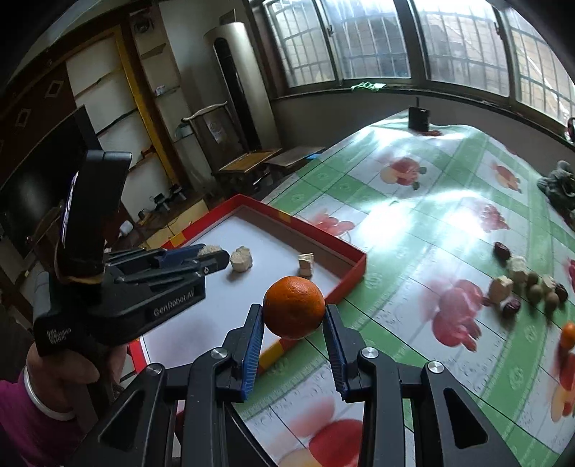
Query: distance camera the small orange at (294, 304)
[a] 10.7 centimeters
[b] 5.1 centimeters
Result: a
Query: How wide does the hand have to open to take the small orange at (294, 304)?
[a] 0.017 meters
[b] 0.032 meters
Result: b
